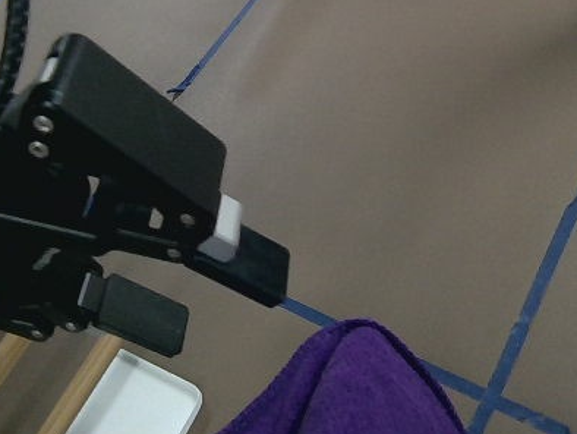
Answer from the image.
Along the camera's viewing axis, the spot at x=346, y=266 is 54 cm out.
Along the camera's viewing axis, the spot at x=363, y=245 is 55 cm out.
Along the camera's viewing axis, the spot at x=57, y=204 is 22 cm out.
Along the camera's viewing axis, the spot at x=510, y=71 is 61 cm out.
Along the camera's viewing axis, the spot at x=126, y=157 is 20 cm out.
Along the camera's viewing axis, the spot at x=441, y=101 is 61 cm out.
